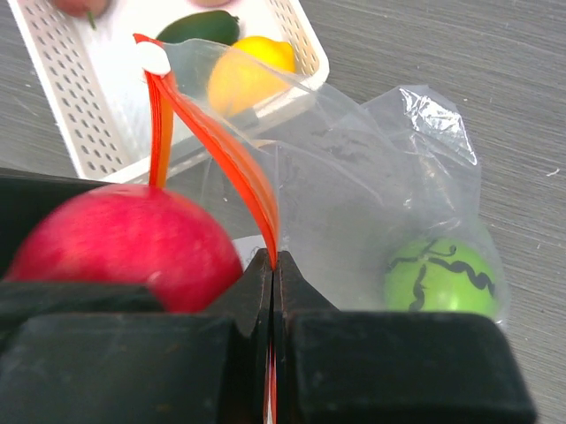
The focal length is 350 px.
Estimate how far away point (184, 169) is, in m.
0.340
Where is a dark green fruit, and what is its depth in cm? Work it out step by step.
Pixel: (215, 26)
Opposite edges: (168, 25), (238, 28)
Size in the image = √((238 − 168)² + (28 − 25)²) = 70 px
Real size ≈ 6.2 cm
Depth = focal length × real size / size in the image = 350 × 6.2 / 70 = 31.0 cm
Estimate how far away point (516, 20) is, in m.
0.323
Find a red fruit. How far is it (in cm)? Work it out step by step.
Pixel: (120, 233)
Opposite edges: (39, 225), (241, 264)
Size in the image = √((241 − 39)² + (264 − 225)²) = 206 px
Real size ≈ 6.4 cm
Depth = focal length × real size / size in the image = 350 × 6.4 / 206 = 10.9 cm
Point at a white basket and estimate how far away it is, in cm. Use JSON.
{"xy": [89, 79], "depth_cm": 34.0}
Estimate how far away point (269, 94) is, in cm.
28.1
